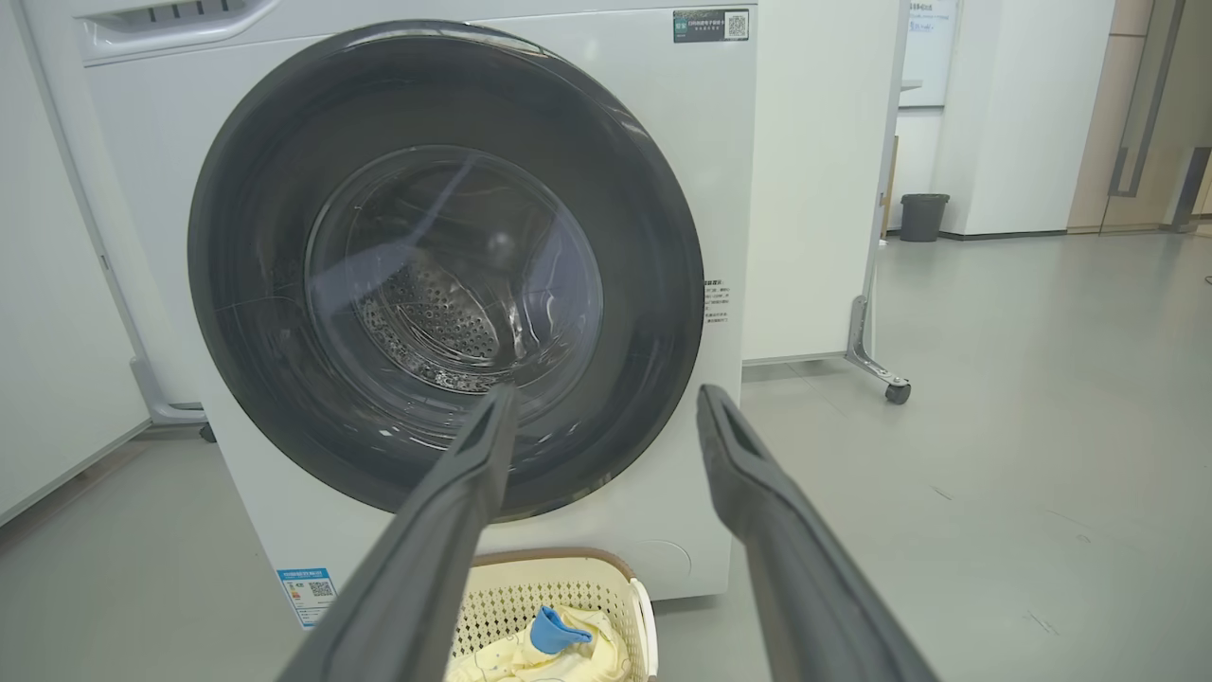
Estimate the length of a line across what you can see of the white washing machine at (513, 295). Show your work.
True span ≈ 55.9 cm
Edges: (160, 287), (741, 301)
Span in the image = √((741 − 160)² + (301 − 287)²) = 581 px
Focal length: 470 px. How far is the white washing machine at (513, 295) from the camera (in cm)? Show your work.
Distance from the camera = focal length × true span / span in the image = 470 × 55.9 / 581 = 45.2 cm
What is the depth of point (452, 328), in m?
0.517
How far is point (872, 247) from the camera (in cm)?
116.1
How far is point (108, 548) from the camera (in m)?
0.782
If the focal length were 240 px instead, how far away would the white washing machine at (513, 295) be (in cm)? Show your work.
Distance from the camera = focal length × true span / span in the image = 240 × 55.9 / 581 = 23.1 cm
